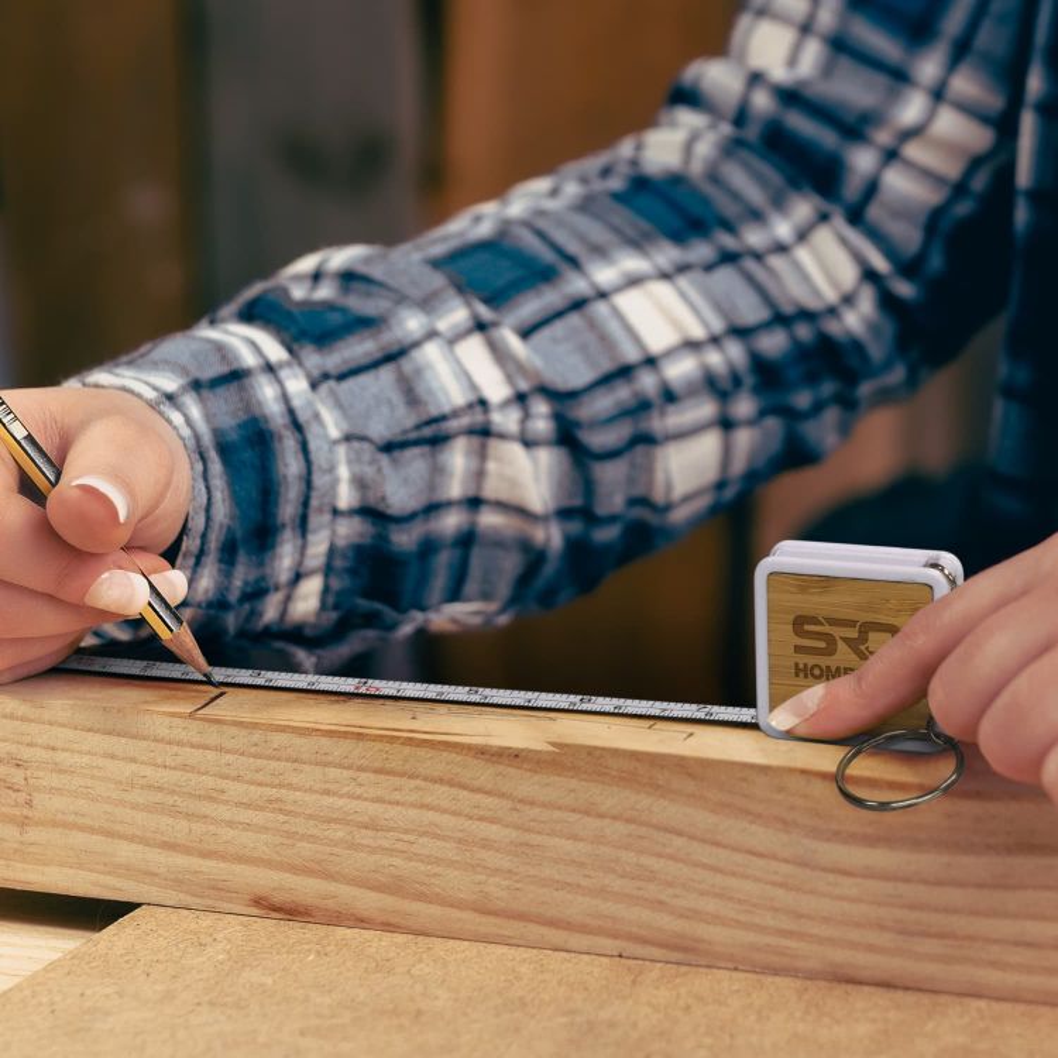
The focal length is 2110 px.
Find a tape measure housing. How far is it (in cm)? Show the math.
Location: (838, 617)
Opposite edges: (756, 670), (948, 552)
Size in the image = sqrt((948 - 756)^2 + (670 - 552)^2) = 225 px
True size ≈ 4.7 cm
Depth = focal length * true size / size in the image = 2110 * 4.7 / 225 = 44.1 cm
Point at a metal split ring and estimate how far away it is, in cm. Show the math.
Location: (896, 737)
Opposite edges: (838, 786), (961, 749)
Size in the image = sqrt((961 - 838)^2 + (786 - 749)^2) = 128 px
True size ≈ 2.6 cm
Depth = focal length * true size / size in the image = 2110 * 2.6 / 128 = 42.9 cm
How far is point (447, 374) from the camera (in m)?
0.633
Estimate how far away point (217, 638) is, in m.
0.584
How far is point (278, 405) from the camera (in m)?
0.573
